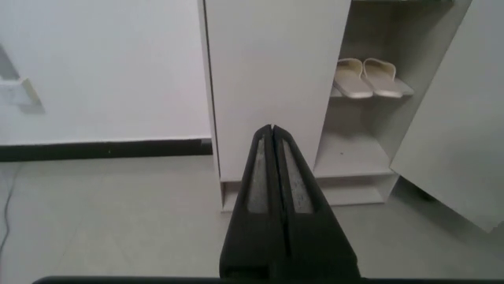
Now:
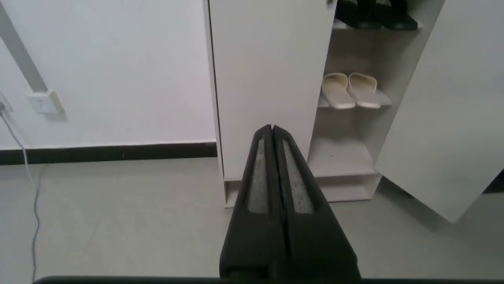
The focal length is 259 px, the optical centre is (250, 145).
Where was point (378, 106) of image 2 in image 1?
[399, 95]
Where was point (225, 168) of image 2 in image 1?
[221, 168]
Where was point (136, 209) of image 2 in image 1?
[121, 213]
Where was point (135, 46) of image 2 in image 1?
[118, 26]
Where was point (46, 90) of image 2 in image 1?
[17, 77]
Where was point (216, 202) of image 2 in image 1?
[212, 205]
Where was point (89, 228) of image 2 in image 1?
[66, 235]
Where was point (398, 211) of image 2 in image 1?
[415, 216]
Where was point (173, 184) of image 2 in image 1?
[164, 185]
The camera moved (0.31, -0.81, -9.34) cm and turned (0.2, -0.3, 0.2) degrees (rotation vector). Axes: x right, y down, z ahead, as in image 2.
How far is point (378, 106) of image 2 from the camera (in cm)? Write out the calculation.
Same point in image 1: (399, 95)
Lens distortion: small
With the camera's turn undone = (399, 95) rotated by (-0.2, 0.3, -0.2) degrees = (401, 95)
Parallax in x = 401 - 378 = 23 px
Pixels from centre = 401 - 250 = 151 px
Depth = (focal length * move right - pixels from centre * move ahead) / parallax = (259 * 0.31 - 151 * (-9.34)) / 23 = (80.29 - (-1410.34)) / 23 = 1490.63 / 23 = 64.8 cm
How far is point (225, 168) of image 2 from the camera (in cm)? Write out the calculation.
Same point in image 1: (221, 168)
Lens distortion: small
With the camera's turn undone = (221, 168) rotated by (-0.2, 0.3, -0.2) degrees = (222, 169)
Parallax in x = 222 - 225 = -3 px, too small to triangulate
Depth by eye ≈ 68.3 cm
